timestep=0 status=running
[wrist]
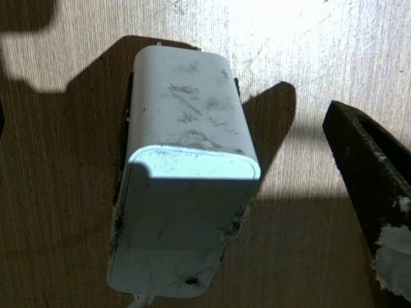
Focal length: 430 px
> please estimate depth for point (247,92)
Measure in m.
0.148
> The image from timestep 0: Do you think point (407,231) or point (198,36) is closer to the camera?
point (407,231)
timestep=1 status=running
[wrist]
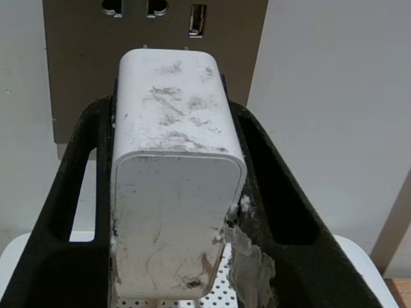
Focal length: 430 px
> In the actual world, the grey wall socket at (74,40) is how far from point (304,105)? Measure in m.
0.106
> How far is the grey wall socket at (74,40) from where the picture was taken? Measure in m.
0.155
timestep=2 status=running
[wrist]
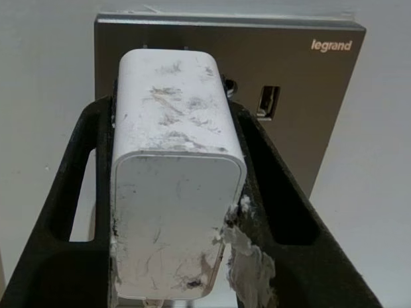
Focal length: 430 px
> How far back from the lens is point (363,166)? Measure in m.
0.182
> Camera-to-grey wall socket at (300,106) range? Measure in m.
0.152
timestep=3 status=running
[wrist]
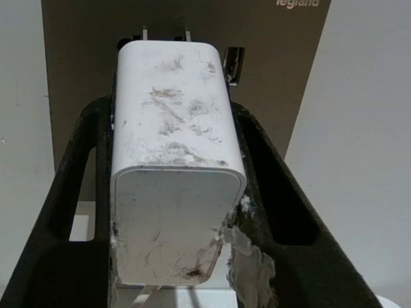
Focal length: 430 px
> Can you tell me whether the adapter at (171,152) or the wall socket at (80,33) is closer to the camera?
adapter
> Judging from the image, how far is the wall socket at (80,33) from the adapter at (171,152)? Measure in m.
0.055
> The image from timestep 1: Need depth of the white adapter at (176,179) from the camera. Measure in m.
0.088
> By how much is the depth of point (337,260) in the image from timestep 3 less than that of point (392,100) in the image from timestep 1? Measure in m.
0.133
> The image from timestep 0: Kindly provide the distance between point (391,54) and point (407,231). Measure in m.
0.073
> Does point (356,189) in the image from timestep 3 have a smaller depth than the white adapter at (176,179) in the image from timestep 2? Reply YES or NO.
NO
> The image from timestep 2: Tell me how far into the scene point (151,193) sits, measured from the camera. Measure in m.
0.097
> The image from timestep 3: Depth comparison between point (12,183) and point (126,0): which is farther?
point (12,183)
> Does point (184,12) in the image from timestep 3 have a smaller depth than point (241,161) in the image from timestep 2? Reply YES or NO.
NO
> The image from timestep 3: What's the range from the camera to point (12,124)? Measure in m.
0.145
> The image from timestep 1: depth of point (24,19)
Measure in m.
0.156
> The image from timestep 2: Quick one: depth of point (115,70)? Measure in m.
0.132
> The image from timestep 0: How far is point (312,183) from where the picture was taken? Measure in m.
0.169
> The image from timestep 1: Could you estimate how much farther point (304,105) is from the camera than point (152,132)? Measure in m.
0.116
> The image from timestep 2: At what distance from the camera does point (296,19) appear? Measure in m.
0.140
